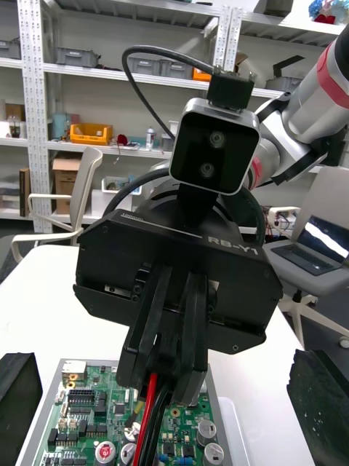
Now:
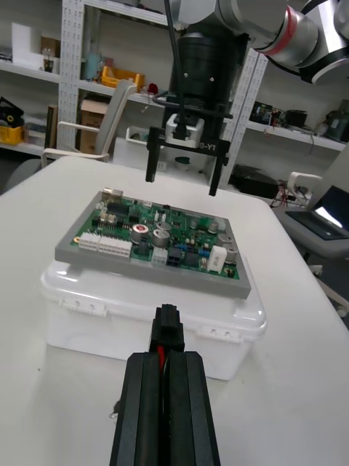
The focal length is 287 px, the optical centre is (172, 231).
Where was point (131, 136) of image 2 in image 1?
[106, 187]
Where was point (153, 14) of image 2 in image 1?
[113, 72]
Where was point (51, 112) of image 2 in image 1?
[22, 176]
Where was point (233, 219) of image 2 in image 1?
hidden
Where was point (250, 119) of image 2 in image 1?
hidden
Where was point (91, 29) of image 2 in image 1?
[54, 91]
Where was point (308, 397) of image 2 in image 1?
out of view
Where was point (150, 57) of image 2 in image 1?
[115, 109]
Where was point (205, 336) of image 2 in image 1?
out of view
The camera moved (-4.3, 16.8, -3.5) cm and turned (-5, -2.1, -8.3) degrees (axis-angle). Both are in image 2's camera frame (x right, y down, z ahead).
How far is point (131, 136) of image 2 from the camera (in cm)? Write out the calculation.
Same point in image 1: (106, 187)
Lens distortion: small
Without the rotation = (106, 187) rotated by (5, 2.1, 8.3) degrees = (125, 153)
Shift in y = 153 - 136 = 17 px
Pixels from centre = 153 - 231 = -78 px
Depth = (focal length * move down - pixels from centre * move ahead) / shift = (287 * 16.8 - (-78) * (-3.5)) / 17 = (4821.6 - 273) / 17 = 4548.6 / 17 = 267.6 cm
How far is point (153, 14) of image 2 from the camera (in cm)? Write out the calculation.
Same point in image 1: (113, 72)
Lens distortion: too large to triangulate
Depth ~ 211.7 cm
